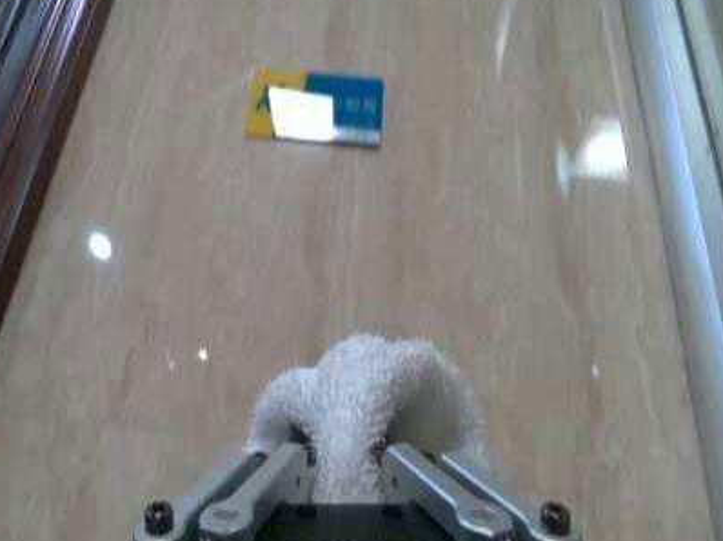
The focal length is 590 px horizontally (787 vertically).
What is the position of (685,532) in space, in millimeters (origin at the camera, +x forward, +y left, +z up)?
(378, -195, -119)

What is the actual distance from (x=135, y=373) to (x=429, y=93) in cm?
30.7

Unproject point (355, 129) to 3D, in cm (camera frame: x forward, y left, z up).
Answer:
(50.7, 0.6, 9.2)

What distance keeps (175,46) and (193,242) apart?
179mm

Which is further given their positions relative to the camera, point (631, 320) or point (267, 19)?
point (267, 19)

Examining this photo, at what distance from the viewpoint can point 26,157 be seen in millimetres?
461

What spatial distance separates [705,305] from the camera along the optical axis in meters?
0.421

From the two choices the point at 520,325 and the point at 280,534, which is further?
the point at 520,325

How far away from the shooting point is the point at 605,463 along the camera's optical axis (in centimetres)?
39.4

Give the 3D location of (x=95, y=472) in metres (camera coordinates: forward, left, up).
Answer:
(0.374, 0.175, -0.100)

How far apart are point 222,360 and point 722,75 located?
1.398 ft

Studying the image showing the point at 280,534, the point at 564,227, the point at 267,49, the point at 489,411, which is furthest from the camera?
the point at 267,49

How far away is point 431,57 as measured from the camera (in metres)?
0.550

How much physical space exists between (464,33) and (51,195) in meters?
0.389

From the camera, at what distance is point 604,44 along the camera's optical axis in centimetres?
56.5

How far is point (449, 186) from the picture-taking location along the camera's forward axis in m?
0.486

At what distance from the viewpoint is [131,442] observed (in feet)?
1.259

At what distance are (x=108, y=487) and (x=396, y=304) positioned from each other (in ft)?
0.720

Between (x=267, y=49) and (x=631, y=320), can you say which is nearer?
(x=631, y=320)

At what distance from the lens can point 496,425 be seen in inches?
15.79

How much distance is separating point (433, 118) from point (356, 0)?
0.137m

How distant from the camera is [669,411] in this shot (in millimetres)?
412

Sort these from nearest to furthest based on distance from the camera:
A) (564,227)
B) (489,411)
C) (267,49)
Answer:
(489,411)
(564,227)
(267,49)
